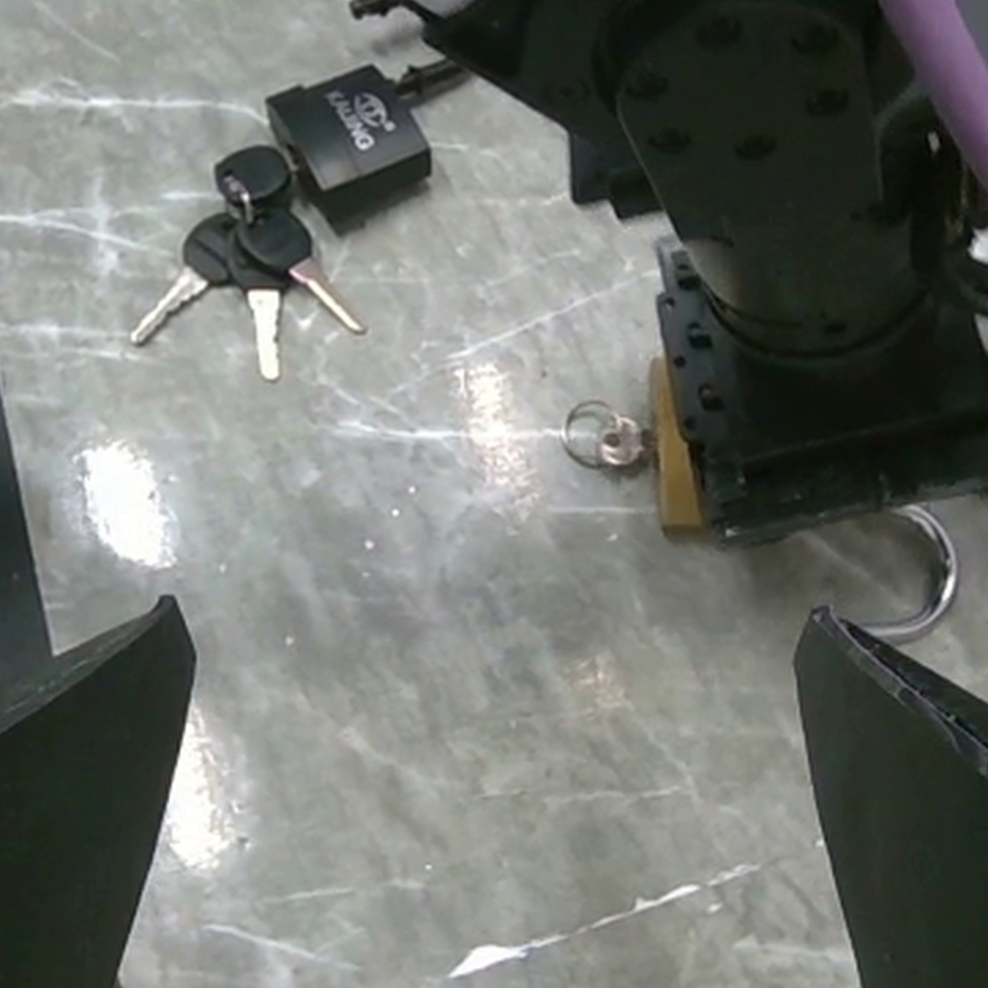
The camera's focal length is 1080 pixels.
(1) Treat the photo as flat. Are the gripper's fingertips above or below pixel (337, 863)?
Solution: above
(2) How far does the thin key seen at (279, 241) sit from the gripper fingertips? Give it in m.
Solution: approx 0.31 metres
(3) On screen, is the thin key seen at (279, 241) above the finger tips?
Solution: yes
